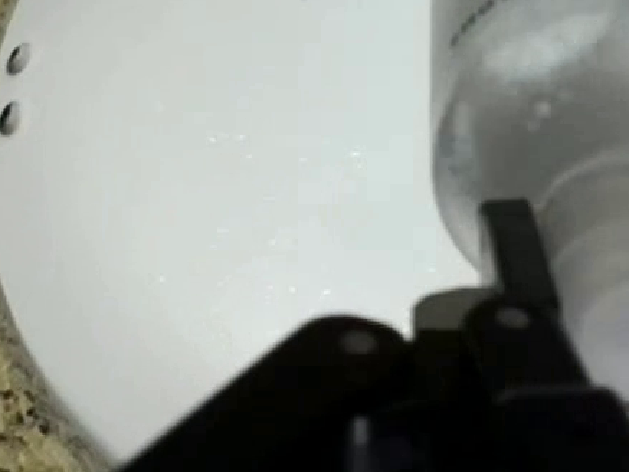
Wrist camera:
Relative to the camera, the sink at (236, 59) sits at a depth of 416 mm.
The distance between the lens and the surface at (472, 147) is 171 mm.
From where the picture was taken, the surface at (556, 65) is about 161 mm away.
From the camera's viewpoint, the closer of the surface at (618, 298) and the surface at (151, 407) is the surface at (618, 298).
Measured from the camera, the surface at (123, 397) is 522 mm away.
